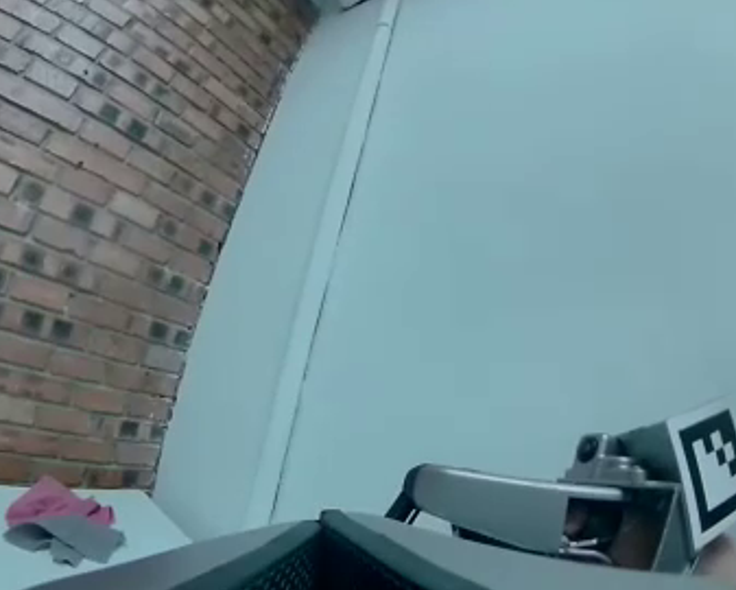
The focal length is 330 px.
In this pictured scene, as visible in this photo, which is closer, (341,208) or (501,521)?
(501,521)

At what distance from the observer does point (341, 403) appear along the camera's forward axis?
1.548 feet

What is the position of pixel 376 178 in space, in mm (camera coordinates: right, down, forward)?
(19, -225, 639)

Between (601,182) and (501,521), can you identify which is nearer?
(501,521)

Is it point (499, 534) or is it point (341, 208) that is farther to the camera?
point (341, 208)

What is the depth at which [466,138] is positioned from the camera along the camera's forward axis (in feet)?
1.872

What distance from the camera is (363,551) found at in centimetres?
7.1

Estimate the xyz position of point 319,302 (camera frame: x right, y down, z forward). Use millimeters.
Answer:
(-81, 12, 562)

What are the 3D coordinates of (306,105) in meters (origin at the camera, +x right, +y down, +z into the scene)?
(-0.162, -0.559, 0.923)

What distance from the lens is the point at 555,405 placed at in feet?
1.127

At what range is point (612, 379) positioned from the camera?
32.6 centimetres

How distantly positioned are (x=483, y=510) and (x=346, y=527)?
0.078m

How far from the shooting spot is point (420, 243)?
52.6cm

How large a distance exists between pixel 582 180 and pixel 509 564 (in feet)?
1.690

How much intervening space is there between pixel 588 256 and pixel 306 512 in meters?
0.524

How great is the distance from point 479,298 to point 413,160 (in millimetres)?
307

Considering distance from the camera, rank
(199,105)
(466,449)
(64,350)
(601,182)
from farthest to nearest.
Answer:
1. (199,105)
2. (64,350)
3. (601,182)
4. (466,449)

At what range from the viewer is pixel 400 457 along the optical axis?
396 mm

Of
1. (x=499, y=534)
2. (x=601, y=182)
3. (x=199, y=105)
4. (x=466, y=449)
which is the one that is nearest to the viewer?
(x=499, y=534)

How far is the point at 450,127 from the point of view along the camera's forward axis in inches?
23.58

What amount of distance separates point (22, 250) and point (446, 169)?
80.9cm

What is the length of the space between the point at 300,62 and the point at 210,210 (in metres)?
0.714

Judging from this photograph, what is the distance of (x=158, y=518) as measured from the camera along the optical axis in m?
0.464
